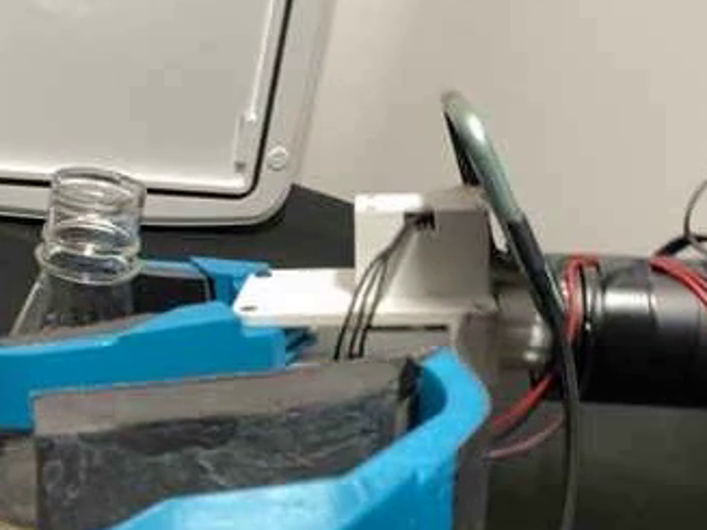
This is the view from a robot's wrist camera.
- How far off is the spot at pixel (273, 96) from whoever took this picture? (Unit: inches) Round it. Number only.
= 27
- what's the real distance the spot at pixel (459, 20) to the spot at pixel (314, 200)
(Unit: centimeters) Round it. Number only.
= 18
